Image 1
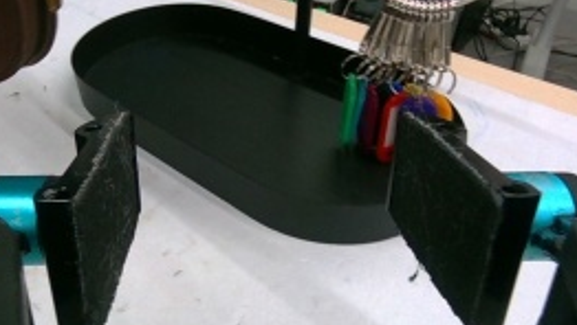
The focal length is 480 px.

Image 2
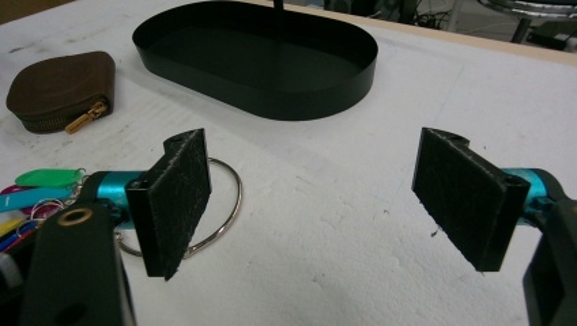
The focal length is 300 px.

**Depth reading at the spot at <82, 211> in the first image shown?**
0.074 metres

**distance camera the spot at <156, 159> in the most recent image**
0.233 metres

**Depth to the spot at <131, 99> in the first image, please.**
0.348 metres

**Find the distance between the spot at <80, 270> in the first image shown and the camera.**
0.073 metres

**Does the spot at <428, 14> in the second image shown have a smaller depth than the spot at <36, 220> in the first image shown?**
no

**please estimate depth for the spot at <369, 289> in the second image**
0.153 metres

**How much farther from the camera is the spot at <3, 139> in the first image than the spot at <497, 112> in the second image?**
0.064 metres

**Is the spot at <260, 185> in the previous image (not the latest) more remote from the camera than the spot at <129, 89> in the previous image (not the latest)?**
no

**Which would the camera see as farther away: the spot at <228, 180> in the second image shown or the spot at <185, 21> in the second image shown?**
the spot at <185, 21> in the second image shown

